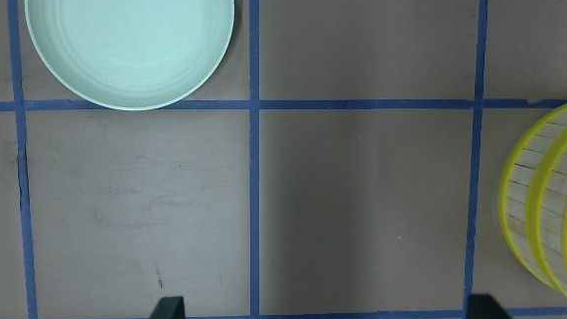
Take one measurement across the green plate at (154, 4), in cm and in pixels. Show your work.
True size ≈ 19.9 cm
Endpoints: (25, 4), (232, 4)
Apparent size = 232 - 25 = 207 px
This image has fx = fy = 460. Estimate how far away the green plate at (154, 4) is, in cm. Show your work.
Distance from the camera = focal length * true size / apparent size = 460 * 19.9 / 207 = 44.2 cm
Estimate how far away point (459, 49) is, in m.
0.492
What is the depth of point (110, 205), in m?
0.493
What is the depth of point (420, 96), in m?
0.496
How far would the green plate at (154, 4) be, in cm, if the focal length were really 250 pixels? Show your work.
Distance from the camera = focal length * true size / apparent size = 250 * 19.9 / 207 = 24.0 cm
